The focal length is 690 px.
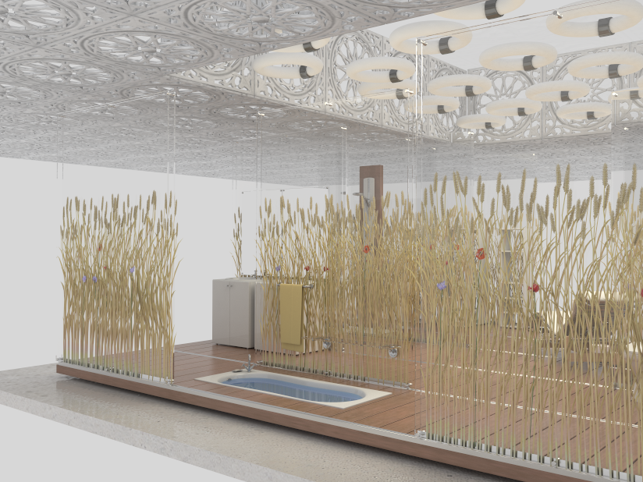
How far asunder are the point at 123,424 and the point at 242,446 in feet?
3.69

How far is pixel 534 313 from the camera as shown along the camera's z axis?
4038 millimetres

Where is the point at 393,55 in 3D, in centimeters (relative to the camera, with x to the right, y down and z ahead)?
(98, -252, 946)

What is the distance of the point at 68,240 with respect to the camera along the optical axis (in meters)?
7.03

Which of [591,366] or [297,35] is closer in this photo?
[591,366]

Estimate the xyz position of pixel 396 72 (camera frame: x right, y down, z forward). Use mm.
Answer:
(795, -1790, 7357)

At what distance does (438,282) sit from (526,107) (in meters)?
1.19

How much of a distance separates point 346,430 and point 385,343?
4.55 feet

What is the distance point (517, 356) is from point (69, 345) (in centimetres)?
474

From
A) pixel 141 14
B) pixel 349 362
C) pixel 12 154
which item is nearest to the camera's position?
pixel 141 14

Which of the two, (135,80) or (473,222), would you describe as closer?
(473,222)

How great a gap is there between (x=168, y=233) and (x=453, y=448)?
3143 mm

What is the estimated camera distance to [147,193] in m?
6.23

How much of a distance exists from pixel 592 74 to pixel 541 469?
7.37 ft

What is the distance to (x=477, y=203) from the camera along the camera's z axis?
4.26 meters

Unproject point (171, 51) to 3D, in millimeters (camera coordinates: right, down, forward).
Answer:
(-1203, -1514, 5494)

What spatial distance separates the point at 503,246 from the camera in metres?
4.15

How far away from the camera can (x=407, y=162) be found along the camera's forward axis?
6.01m

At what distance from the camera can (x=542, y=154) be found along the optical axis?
401 cm

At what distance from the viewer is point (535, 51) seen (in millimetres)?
4038

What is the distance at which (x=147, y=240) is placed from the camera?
6.24 meters

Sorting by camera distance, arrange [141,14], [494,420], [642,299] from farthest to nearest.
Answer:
[141,14] > [494,420] > [642,299]

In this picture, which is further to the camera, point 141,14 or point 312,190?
point 312,190
